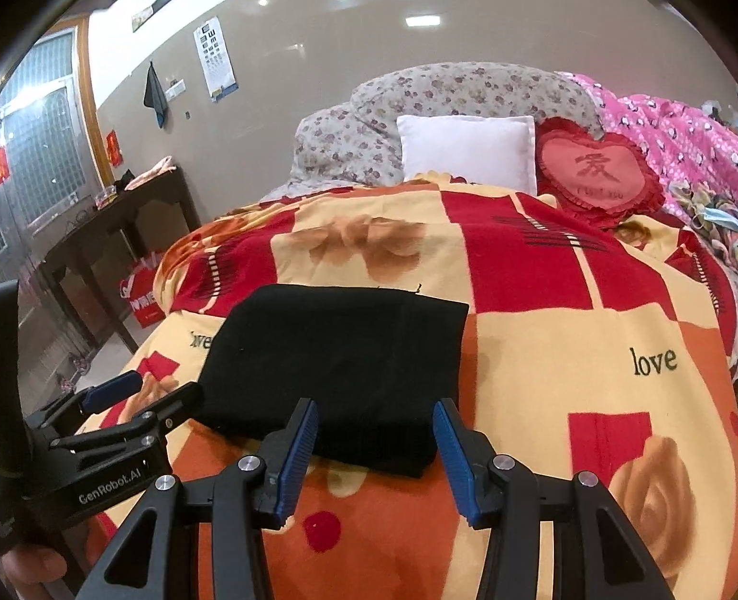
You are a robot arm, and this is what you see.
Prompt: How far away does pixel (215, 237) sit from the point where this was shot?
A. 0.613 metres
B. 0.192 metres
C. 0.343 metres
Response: A

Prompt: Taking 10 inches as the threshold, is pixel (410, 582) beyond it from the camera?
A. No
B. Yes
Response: A

